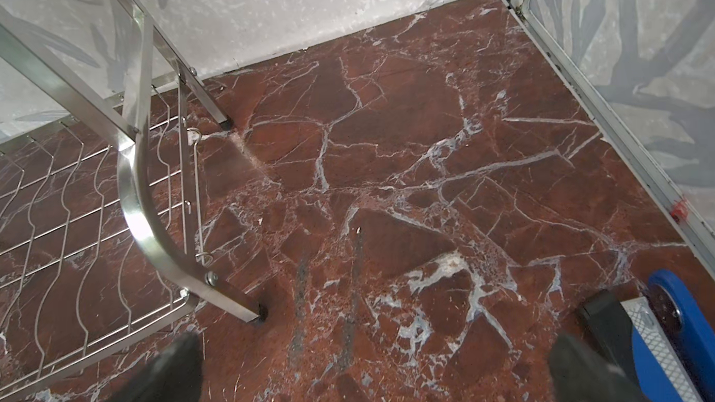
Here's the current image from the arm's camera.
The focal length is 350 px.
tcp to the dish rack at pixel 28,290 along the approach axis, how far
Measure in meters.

Roughly 0.202 m ahead of the tips.

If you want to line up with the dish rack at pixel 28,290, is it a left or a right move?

Looks like left.

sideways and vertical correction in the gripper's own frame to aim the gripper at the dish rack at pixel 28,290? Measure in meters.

The gripper should go 0.350 m to the left and 0.194 m down.

